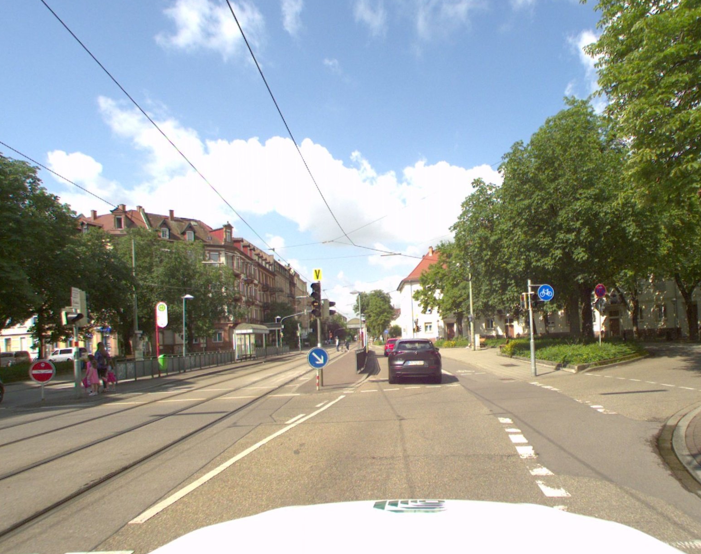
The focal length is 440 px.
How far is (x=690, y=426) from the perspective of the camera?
19.5ft

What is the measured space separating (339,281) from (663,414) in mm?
9913

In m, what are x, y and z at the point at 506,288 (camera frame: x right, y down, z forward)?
(8.50, 0.62, 23.01)

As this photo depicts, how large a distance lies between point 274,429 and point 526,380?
9.81 metres

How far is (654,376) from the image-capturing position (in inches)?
472

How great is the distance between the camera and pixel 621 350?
1832 centimetres

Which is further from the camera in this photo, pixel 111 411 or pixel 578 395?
pixel 111 411

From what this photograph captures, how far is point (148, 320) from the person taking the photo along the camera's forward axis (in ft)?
139

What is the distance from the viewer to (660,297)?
41790 mm

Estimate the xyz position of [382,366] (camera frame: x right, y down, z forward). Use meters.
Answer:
(1.76, 4.75, 23.03)

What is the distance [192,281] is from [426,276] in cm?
2938

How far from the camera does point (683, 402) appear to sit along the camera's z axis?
777 centimetres

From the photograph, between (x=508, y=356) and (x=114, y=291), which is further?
(x=114, y=291)

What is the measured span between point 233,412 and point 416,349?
6045 millimetres

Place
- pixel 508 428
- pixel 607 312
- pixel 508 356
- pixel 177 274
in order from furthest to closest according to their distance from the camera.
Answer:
pixel 607 312
pixel 177 274
pixel 508 356
pixel 508 428

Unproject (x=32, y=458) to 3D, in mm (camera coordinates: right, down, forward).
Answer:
(-4484, 2579, 6589)

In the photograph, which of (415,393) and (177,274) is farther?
(177,274)

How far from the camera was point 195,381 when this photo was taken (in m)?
19.8

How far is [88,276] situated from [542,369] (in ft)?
91.3

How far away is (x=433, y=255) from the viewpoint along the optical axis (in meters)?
73.0

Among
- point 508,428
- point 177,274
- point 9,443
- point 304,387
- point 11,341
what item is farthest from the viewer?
point 11,341

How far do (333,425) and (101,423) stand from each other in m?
5.01

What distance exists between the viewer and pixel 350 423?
7.56 metres
